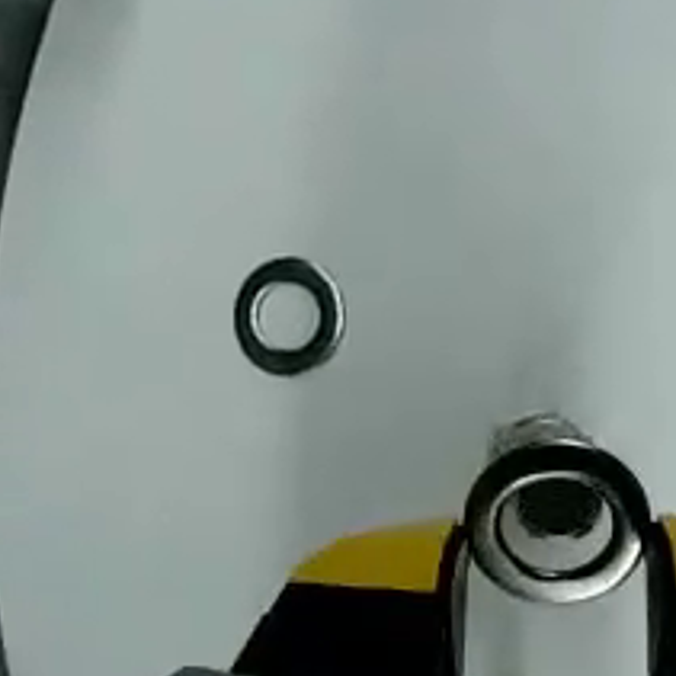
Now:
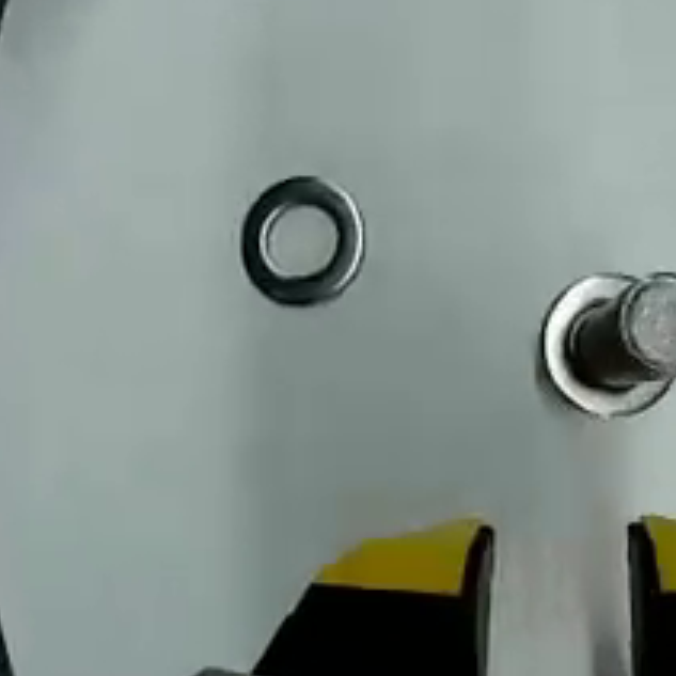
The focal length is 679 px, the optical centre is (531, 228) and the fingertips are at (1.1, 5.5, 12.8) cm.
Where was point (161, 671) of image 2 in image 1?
[149, 647]
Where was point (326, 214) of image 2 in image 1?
[312, 294]
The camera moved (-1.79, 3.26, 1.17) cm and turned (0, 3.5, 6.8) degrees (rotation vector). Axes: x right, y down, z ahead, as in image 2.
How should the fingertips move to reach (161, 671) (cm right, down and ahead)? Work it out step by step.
Same point in image 1: (149, 647)
Lens distortion: too large to triangulate
Depth by eye ≈ 14.9 cm
Right of the camera ≈ -11.2 cm
Down from the camera ≈ 13.4 cm
From the fingertips = (right, down, depth) - fingertips = (-11.2, 13.4, 14.9) - (1.1, 5.5, 12.8) = (-12.3, 7.9, 2.1) cm
Between the fingers? no
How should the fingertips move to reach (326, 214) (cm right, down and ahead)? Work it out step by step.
Same point in image 1: (312, 294)
Lens distortion: small
Without the rotation = (312, 294) rotated by (0, -3.5, -6.8) degrees = (275, 324)
Parallax in y = 324 - 214 = 110 px
Pixels from centre = 324 - 228 = 96 px
Depth = (focal length × move down - pixels from centre × move ahead) / parallax = (679 × 3.26 - 96 × 1.17) / 110 = (2213.54 - 112.32) / 110 = 2101.22 / 110 = 19.1 cm
Right of the camera ≈ -6.0 cm
Down from the camera ≈ -0.4 cm
From the fingertips = (right, down, depth) - fingertips = (-6.0, -0.4, 19.1) - (1.1, 5.5, 12.8) = (-7.1, -5.9, 6.3) cm
Between the fingers? no
